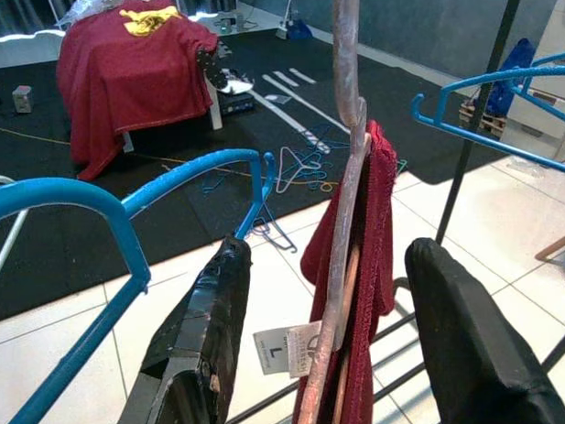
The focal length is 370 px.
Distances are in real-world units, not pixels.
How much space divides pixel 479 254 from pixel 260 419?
2.565ft

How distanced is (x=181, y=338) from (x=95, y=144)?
4.791 ft

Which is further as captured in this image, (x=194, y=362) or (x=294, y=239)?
(x=294, y=239)

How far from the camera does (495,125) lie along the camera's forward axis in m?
1.63

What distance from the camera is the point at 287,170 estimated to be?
138.8 cm

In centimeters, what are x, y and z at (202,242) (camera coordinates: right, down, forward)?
(-23.9, 9.1, 112.0)

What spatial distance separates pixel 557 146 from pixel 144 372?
5.841 ft

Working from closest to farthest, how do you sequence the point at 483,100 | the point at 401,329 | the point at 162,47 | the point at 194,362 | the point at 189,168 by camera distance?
the point at 194,362 → the point at 189,168 → the point at 483,100 → the point at 401,329 → the point at 162,47

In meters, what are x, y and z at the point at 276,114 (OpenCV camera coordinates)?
(-0.029, -0.457, 1.734)

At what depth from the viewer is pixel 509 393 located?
6.0cm

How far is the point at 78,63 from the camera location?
1353mm

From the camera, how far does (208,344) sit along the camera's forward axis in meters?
0.07

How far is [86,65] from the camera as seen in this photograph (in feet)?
4.22

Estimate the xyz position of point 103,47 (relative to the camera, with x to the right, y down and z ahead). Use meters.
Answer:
(-0.622, -0.575, 1.297)

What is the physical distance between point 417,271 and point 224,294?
0.163 feet

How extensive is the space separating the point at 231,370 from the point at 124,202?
139 millimetres

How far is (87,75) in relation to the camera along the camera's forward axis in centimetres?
128.2

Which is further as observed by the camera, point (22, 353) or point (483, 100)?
point (22, 353)

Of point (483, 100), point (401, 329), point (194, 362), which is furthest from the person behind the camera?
point (401, 329)

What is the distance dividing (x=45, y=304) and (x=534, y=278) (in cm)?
134.6

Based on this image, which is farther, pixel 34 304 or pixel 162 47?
pixel 162 47

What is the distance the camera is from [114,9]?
4.935ft

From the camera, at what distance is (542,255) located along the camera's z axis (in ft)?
3.52
